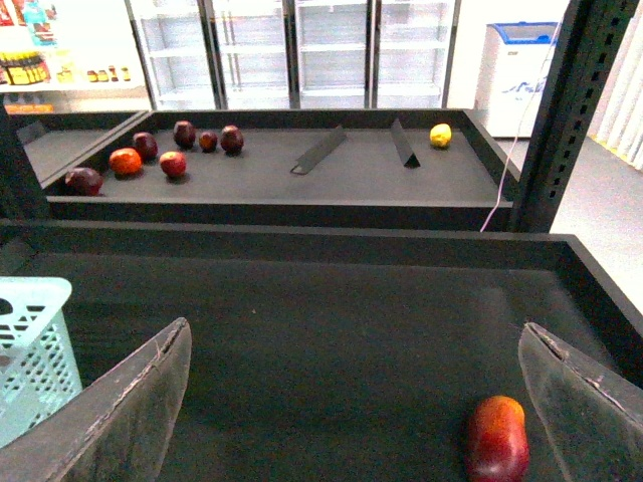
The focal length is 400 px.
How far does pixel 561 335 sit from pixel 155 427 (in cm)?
70.2

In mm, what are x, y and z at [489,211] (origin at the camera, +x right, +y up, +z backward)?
(349, 71, -827)

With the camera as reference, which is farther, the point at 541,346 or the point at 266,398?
the point at 266,398

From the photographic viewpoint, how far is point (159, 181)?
1.095 m

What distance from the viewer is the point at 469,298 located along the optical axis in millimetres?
712

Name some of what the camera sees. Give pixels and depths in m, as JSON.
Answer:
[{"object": "red fruit", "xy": [497, 440], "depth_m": 0.446}]

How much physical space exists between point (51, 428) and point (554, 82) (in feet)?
2.564

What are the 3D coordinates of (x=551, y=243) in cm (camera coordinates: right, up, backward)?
(43.0, 0.4, -74.5)

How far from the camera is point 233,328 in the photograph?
66.7 centimetres

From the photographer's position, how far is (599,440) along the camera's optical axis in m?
0.076

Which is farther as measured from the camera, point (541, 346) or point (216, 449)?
point (216, 449)

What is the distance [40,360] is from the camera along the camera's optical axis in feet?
1.463

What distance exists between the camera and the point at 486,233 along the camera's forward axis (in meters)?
0.770

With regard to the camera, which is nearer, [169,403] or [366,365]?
[169,403]

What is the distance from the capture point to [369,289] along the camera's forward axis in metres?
0.738

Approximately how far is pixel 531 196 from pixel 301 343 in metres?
0.519

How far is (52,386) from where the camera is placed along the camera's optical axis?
469mm

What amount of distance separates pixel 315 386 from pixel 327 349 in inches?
2.64
